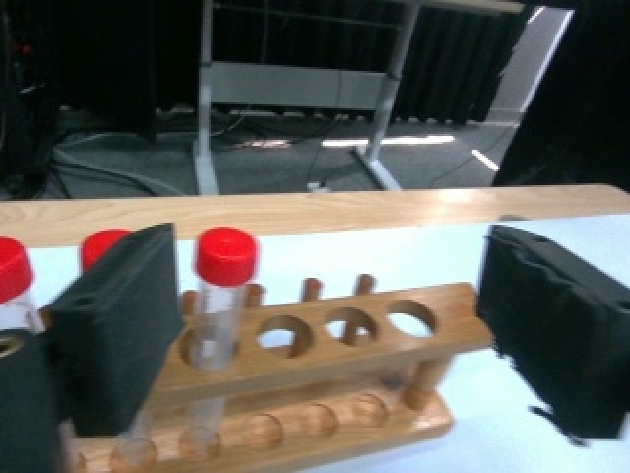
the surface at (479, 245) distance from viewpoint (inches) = 16.3
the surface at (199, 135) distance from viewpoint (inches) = 63.0
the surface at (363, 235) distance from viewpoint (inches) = 15.5
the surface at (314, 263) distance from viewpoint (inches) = 13.7
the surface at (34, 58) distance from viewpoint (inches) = 61.8
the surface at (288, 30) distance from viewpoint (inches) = 73.0
